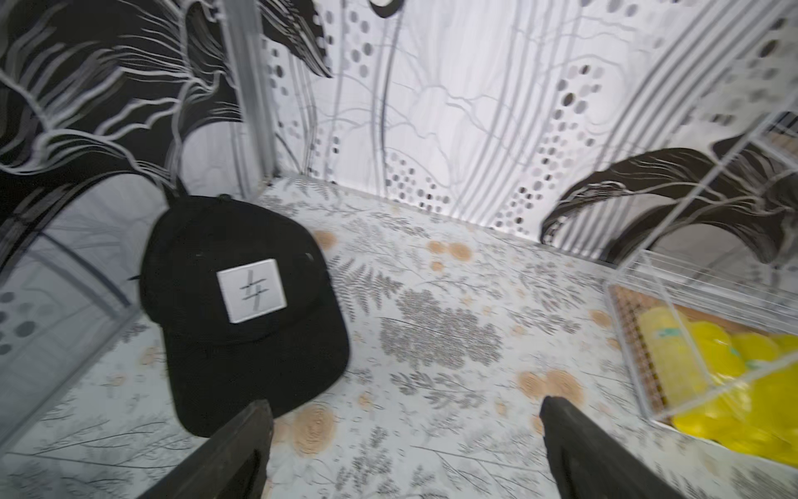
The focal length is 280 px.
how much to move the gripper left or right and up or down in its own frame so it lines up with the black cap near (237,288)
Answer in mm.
Left by 161 millimetres, down by 65 millimetres.
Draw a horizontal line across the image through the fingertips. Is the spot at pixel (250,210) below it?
No.
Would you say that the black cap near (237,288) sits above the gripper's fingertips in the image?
Yes.
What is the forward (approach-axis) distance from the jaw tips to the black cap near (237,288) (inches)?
6.5 inches.
